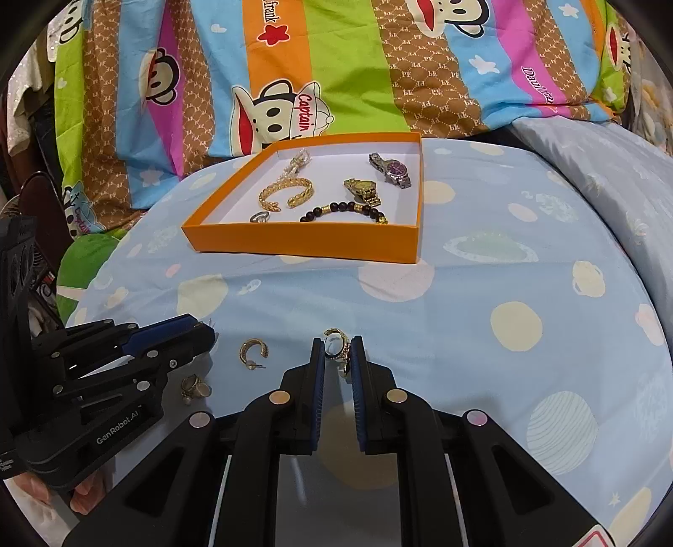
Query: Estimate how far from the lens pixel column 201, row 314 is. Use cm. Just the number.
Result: 17.9
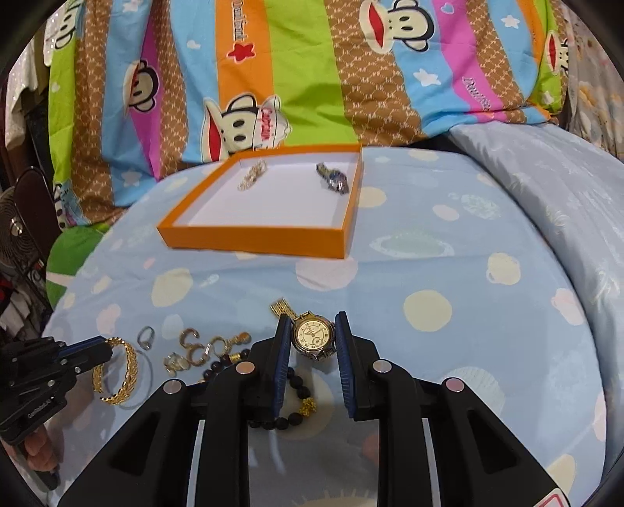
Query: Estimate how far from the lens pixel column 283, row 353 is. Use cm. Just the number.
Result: 9.0
